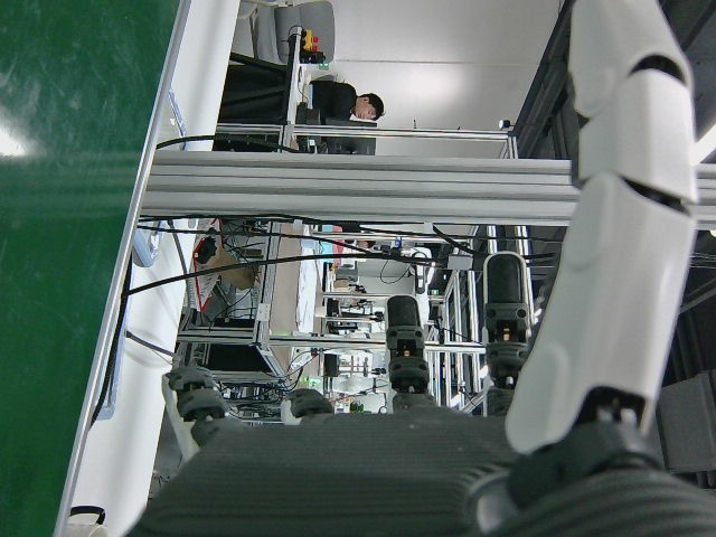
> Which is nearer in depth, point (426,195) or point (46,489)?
point (46,489)
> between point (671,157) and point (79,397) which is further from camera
point (79,397)
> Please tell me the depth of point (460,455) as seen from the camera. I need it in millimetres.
approximately 109 millimeters
